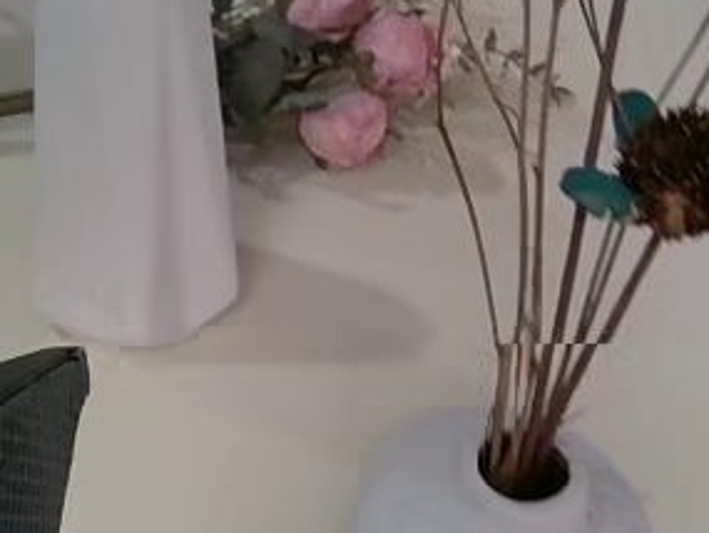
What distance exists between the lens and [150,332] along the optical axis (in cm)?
35.0

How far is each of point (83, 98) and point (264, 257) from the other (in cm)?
14.1

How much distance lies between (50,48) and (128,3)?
0.030 meters

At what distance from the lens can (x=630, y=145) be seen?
17.9cm

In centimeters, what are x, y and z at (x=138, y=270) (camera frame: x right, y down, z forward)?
(-7.6, 0.1, 33.3)

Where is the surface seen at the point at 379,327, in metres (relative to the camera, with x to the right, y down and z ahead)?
(0.010, 0.025, 0.394)

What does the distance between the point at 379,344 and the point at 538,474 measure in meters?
0.190

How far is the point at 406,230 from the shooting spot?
1.440 feet

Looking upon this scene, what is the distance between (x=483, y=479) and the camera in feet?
0.648

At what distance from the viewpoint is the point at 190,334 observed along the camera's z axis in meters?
0.366

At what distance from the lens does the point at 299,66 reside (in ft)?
1.374

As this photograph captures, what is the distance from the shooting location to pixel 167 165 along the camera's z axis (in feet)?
1.032

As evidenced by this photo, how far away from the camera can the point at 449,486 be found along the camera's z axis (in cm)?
19.5

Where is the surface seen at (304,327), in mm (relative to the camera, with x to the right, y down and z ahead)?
(-21, 25, 389)

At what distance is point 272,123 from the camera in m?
0.469
